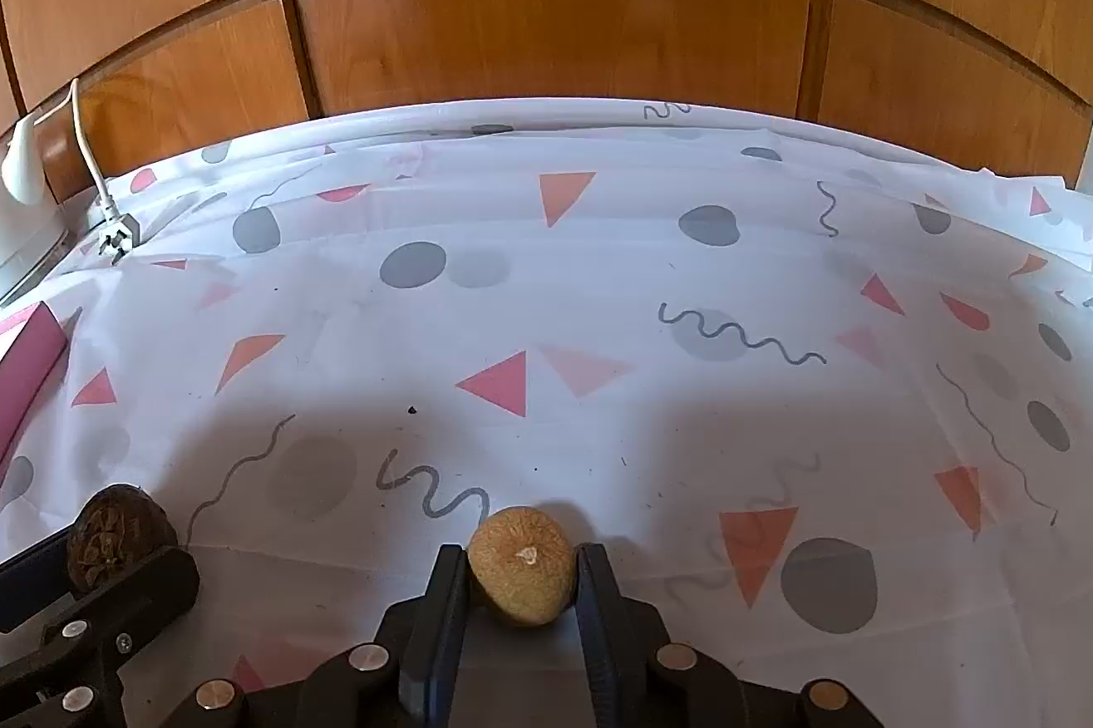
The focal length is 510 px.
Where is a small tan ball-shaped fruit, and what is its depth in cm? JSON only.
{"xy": [519, 554], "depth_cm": 10.8}
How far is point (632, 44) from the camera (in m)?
0.28
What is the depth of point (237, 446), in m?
0.15
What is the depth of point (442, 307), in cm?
19.7
